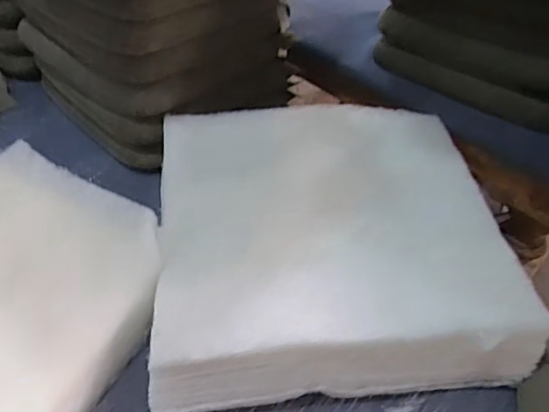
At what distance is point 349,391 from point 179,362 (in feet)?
0.791

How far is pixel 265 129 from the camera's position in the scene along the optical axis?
1.012m

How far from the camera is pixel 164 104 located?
3.138 feet

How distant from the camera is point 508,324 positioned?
2.382 feet

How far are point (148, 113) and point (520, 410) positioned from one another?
2.480 feet

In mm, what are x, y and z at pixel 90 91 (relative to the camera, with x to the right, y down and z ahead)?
(-354, -223, 1008)

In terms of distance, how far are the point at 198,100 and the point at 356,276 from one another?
1.486 feet

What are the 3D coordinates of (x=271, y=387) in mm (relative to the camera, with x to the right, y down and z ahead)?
(-3, 239, 717)

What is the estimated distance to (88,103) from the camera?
104.8cm

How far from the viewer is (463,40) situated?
3.426ft

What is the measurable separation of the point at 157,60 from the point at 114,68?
76 mm

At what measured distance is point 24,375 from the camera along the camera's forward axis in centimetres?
67.5

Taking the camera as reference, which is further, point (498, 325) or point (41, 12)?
point (41, 12)

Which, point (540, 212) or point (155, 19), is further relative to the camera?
point (540, 212)

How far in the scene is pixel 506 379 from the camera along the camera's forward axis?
76.7cm

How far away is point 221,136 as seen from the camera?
0.998m

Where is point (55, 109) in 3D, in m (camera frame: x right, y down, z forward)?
(-0.500, -0.224, 1.196)

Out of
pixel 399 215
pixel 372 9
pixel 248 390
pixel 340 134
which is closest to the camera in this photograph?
pixel 248 390

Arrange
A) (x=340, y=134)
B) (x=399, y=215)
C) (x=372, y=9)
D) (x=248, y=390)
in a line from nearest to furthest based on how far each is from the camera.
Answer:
1. (x=248, y=390)
2. (x=399, y=215)
3. (x=340, y=134)
4. (x=372, y=9)

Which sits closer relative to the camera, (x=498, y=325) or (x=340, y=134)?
(x=498, y=325)

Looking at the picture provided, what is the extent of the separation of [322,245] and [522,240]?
602mm

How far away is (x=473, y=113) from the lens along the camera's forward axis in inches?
42.82

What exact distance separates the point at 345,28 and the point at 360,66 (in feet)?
0.499
